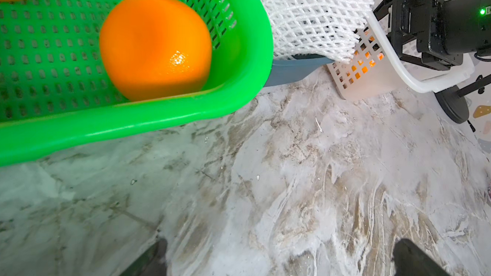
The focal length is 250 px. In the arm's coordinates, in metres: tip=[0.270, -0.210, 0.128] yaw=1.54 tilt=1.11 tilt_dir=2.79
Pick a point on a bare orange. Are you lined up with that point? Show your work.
Bare orange: at (154, 36)
Spot straight below the gripper: (194, 264)
Gap right in the picture ≈ -0.065 m
Gap up in the picture ≈ 0.111 m
Picture right, in the arm's axes = (cos(yaw), sin(yaw)) = (cos(1.54), sin(1.54)) = (0.031, 1.000)
Picture up, in the arm's axes = (-sin(yaw), cos(yaw)) = (-1.000, 0.031)
Move = gap right × picture right + gap up × picture up = -0.065 × (0.031, 1.000) + 0.111 × (-1.000, 0.031) = (-0.113, -0.062) m
Goal = tip + move = (0.270, -0.210) + (-0.113, -0.062) = (0.157, -0.272) m
Length of the move = √((-0.113)² + (-0.062)²) = 0.129 m
Lined up (within 0.02 m)? 0.129 ≥ 0.02, so no
